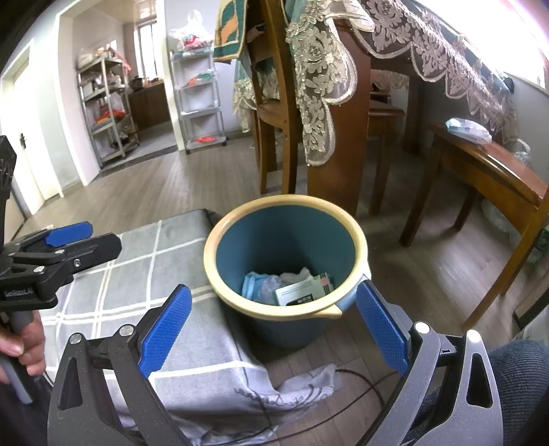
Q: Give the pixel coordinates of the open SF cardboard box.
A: Can't see any open SF cardboard box
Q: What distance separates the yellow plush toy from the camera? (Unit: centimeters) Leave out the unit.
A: No yellow plush toy visible
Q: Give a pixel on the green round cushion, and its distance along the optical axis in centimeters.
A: Not in view
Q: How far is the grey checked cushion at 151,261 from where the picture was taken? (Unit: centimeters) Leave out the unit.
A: 35.7
